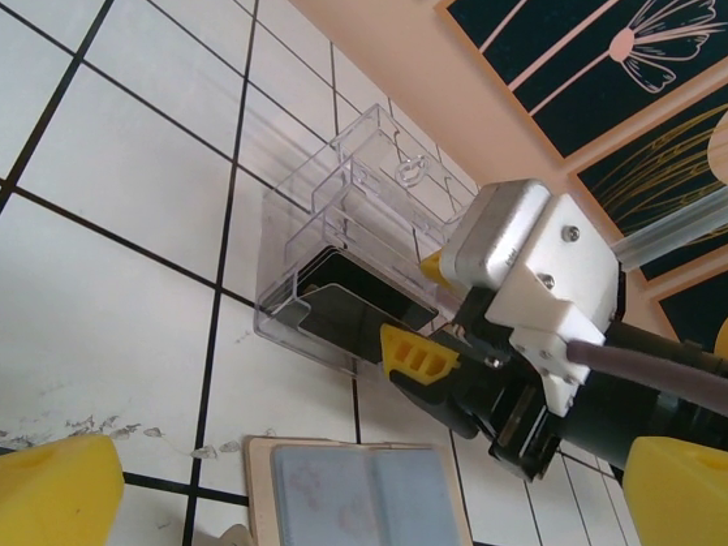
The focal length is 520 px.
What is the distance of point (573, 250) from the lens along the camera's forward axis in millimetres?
169

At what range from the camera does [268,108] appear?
0.391 m

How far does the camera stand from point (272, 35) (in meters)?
0.463

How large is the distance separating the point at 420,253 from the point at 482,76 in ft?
1.029

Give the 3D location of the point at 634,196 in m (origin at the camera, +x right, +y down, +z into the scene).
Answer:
(0.445, -0.126, 0.838)

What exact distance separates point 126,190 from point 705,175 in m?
0.877

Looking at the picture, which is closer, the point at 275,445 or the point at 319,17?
the point at 275,445

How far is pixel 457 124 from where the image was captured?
702mm

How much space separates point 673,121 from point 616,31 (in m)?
0.191

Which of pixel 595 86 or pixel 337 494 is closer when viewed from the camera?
pixel 337 494

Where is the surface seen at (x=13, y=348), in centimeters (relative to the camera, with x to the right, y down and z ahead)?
(-12.0, 2.6, 17.6)

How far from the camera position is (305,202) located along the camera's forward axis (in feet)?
1.195

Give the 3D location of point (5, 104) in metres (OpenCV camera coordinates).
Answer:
(-0.154, -0.072, 0.220)

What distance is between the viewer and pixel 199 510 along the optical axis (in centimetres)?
19.8

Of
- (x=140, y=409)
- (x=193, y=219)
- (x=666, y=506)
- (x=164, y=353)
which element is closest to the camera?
(x=666, y=506)

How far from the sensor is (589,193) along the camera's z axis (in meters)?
0.826

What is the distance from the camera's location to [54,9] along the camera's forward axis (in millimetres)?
268

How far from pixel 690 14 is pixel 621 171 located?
0.784 feet

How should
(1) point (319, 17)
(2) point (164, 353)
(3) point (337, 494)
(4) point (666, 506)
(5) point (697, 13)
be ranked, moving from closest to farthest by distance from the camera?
(4) point (666, 506), (2) point (164, 353), (3) point (337, 494), (1) point (319, 17), (5) point (697, 13)

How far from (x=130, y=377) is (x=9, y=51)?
162 mm

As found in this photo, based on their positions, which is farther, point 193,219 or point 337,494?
point 193,219

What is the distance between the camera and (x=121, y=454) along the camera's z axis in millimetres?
186
